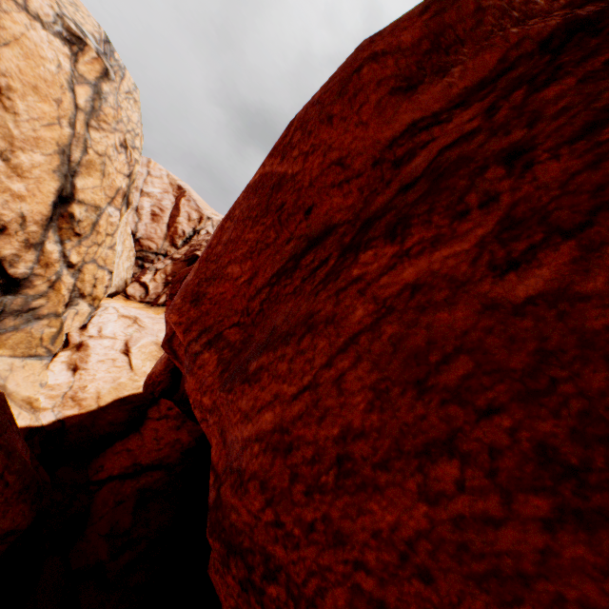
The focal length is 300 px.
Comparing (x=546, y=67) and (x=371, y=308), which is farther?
(x=546, y=67)

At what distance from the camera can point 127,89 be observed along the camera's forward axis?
21719 millimetres

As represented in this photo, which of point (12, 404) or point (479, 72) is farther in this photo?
point (12, 404)

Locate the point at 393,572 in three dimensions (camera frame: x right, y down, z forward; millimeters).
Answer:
(458, 1379, 1567)

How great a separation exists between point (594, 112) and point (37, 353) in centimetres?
2340

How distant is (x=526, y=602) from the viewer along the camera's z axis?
1267 millimetres

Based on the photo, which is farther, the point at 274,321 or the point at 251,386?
the point at 274,321

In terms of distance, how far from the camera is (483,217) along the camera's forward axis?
1.95 m

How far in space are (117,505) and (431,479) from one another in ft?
63.7

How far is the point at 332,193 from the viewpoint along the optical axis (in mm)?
2889

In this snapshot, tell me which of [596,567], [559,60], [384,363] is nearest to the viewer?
[596,567]

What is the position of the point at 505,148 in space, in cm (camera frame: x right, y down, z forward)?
(137, -106, 207)

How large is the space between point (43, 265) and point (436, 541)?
21.4 m

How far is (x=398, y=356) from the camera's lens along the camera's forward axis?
1918mm

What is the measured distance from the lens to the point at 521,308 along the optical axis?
1.61m

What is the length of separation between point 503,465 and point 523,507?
17cm

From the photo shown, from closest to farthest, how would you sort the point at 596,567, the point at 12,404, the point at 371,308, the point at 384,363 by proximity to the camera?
the point at 596,567, the point at 384,363, the point at 371,308, the point at 12,404

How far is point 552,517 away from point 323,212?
2585 mm

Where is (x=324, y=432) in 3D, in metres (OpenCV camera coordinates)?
(0.13, 0.84, 2.00)

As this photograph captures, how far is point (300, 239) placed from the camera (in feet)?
10.1

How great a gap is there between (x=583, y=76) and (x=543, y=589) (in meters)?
2.99

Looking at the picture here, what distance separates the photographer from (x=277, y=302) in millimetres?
3000

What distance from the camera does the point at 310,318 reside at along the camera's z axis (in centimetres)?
248
